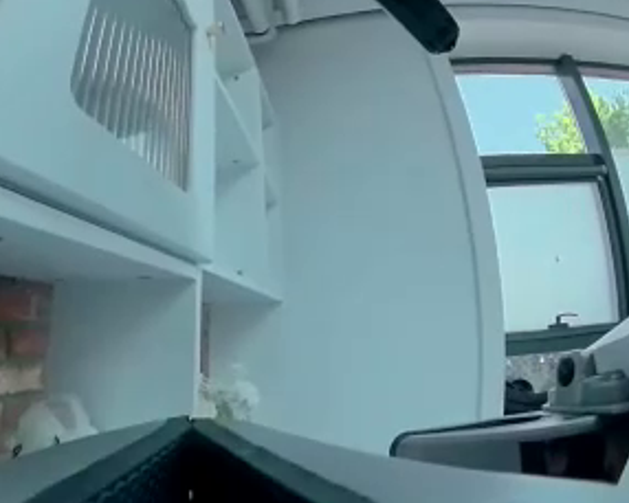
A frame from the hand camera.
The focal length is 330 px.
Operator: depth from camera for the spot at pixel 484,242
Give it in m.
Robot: about 1.41 m
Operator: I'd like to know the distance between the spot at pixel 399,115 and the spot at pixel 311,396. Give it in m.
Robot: about 1.27 m
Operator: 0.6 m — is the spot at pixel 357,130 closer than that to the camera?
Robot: nope
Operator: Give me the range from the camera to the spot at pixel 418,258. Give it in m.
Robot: about 1.39 m
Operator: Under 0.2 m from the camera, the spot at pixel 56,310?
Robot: nope
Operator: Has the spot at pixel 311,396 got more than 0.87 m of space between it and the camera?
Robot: yep
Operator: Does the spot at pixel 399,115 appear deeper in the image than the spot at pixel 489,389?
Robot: yep
